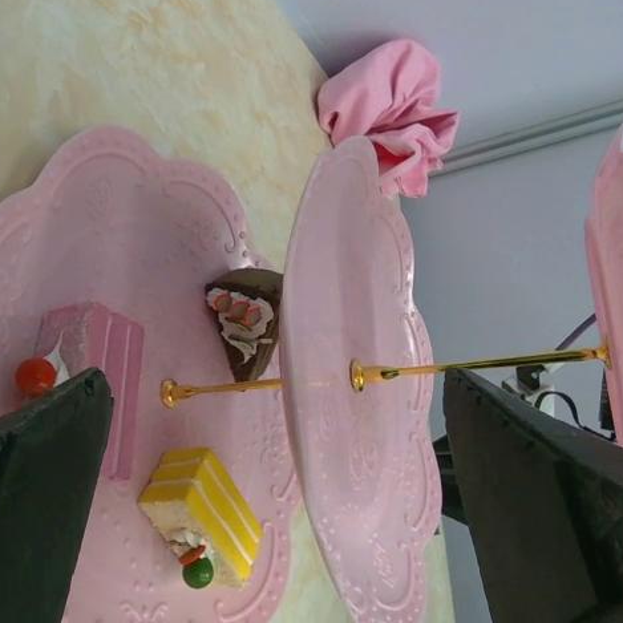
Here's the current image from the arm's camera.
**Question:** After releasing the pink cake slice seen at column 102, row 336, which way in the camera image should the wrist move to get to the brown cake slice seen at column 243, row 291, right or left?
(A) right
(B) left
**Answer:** A

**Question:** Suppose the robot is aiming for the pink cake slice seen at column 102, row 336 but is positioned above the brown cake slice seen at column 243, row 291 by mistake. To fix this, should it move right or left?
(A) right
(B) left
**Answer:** B

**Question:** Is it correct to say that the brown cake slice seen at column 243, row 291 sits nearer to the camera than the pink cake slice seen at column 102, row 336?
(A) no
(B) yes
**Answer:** A

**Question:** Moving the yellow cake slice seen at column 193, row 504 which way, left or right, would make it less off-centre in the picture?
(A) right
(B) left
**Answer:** A

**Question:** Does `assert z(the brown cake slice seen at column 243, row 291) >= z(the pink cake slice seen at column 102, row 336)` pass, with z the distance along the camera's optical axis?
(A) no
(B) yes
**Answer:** B

